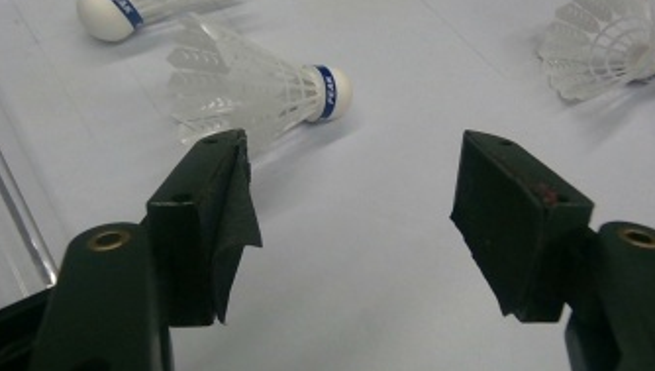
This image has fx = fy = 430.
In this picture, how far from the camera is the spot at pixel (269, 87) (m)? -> It's 0.163 metres away.
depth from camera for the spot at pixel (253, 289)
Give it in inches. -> 6.6 inches, roughly.
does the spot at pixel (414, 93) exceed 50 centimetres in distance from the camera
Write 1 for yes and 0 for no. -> 0
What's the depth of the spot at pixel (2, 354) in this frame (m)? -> Somewhere near 0.066 metres.
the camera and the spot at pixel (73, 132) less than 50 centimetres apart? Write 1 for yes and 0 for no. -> 1
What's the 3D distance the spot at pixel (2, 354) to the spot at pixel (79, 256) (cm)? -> 1.8 centimetres
